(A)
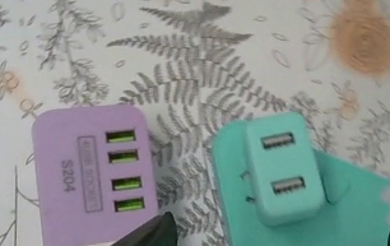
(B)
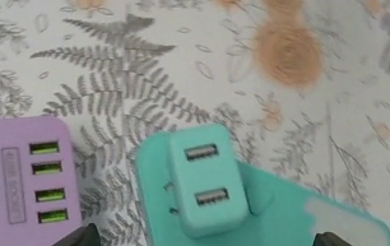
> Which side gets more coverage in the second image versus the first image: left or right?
right
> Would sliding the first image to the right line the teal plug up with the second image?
no
